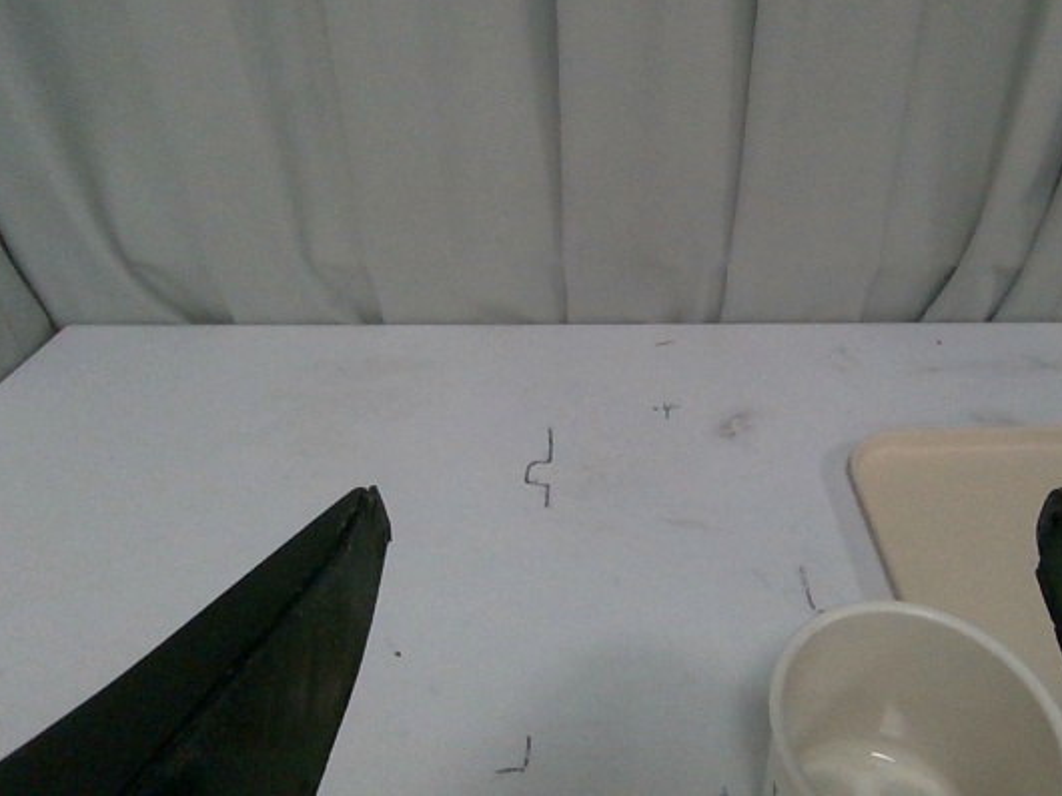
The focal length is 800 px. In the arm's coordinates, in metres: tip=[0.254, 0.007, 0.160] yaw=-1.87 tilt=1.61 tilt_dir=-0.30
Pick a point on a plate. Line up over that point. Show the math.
Plate: pixel (984, 506)
Going straight down, the gripper lands: below the picture
Offset right in the picture: about 0.206 m
Offset up in the picture: about 0.277 m
Picture right, in the arm's axes = (cos(yaw), sin(yaw)) = (cos(-1.87), sin(-1.87)) = (-0.295, -0.956)
Picture up, in the arm's axes = (-sin(yaw), cos(yaw)) = (0.956, -0.295)
Move = offset right * picture right + offset up * picture up = 0.206 * (-0.295, -0.956) + 0.277 * (0.956, -0.295) = (0.204, -0.279) m
Target = tip + move = (0.254, 0.007) + (0.204, -0.279) = (0.458, -0.272) m
Distance to move = sqrt(0.204^2 + (-0.279)^2) = 0.346 m
Lined up already (within 0.02 m)? 0.346 >= 0.02, so no
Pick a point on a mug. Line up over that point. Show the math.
Mug: pixel (922, 706)
Going straight down, the gripper lands: below the picture
Offset right in the picture: about 0.115 m
Offset up in the picture: about 0.127 m
Picture right, in the arm's axes = (cos(yaw), sin(yaw)) = (cos(-1.87), sin(-1.87)) = (-0.295, -0.956)
Picture up, in the arm's axes = (-sin(yaw), cos(yaw)) = (0.956, -0.295)
Move = offset right * picture right + offset up * picture up = 0.115 * (-0.295, -0.956) + 0.127 * (0.956, -0.295) = (0.087, -0.147) m
Target = tip + move = (0.254, 0.007) + (0.087, -0.147) = (0.341, -0.140) m
Distance to move = sqrt(0.087^2 + (-0.147)^2) = 0.171 m
Lined up already (within 0.02 m)? 0.171 >= 0.02, so no
